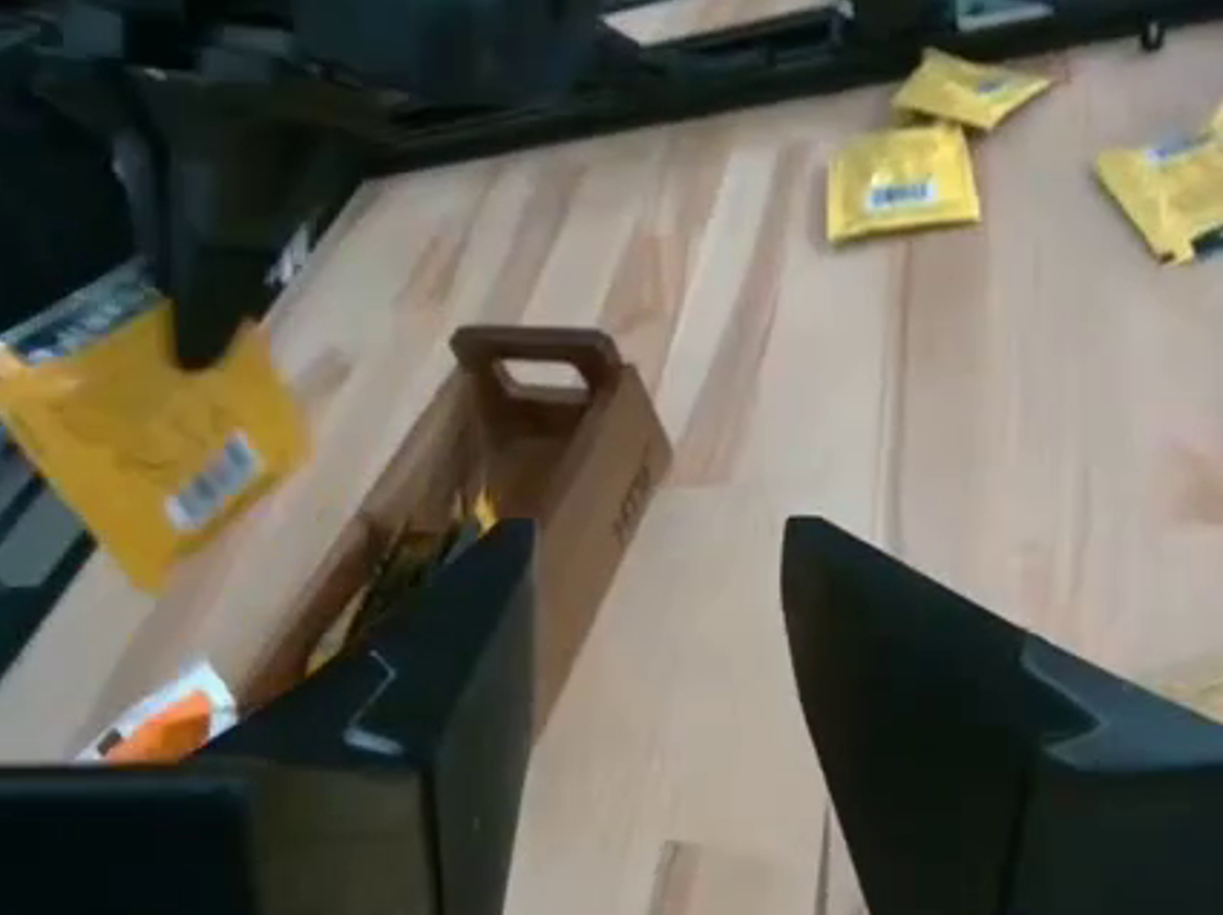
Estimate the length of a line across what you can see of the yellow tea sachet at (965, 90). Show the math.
Physical span ≈ 5.5 cm
Opposite edges: (906, 78), (1022, 103)
Span in the image = √((1022 − 906)² + (103 − 78)²) = 119 px
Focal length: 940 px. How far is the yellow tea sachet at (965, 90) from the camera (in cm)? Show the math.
Depth = focal length × physical span ÷ span in the image = 940 × 5.5 ÷ 119 = 43.4 cm
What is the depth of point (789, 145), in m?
0.499
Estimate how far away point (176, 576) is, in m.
0.420
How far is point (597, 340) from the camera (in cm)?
32.9
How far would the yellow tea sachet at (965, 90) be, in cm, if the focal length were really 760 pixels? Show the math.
Depth = focal length × physical span ÷ span in the image = 760 × 5.5 ÷ 119 = 35.1 cm
